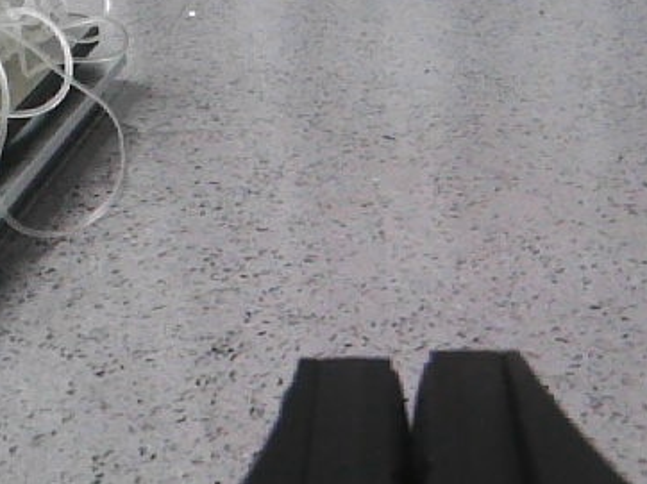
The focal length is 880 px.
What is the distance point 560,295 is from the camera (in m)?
0.25

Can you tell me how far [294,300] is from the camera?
26.1cm

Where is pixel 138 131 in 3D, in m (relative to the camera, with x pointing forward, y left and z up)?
(0.366, 0.076, 0.046)

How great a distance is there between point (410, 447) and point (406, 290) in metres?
0.17

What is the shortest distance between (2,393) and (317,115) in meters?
0.18

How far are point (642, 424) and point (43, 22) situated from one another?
250 millimetres

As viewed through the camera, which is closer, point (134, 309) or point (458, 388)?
point (458, 388)

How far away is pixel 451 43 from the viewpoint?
1.411ft

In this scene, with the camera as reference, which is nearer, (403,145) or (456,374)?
(456,374)

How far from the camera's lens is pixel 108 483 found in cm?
20.9

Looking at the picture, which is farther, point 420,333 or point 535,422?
point 420,333

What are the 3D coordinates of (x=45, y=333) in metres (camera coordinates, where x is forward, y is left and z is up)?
(0.257, 0.077, -0.025)

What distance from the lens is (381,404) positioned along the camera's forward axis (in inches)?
3.78

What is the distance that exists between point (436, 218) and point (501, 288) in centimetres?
4.3

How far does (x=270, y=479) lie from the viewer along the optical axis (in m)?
0.09

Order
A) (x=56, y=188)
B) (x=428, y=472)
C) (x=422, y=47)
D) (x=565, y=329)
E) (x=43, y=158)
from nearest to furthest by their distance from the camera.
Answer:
(x=428, y=472)
(x=565, y=329)
(x=43, y=158)
(x=56, y=188)
(x=422, y=47)

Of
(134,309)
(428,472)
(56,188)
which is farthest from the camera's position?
(56,188)

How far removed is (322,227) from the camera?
0.29 metres

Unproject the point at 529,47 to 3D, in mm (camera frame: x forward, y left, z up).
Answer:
(419, -101, 95)

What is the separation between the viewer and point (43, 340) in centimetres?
25.5

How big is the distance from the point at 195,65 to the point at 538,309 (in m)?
0.24

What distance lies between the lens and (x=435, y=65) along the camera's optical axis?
40.7 centimetres

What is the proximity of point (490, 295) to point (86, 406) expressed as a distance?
0.11 meters
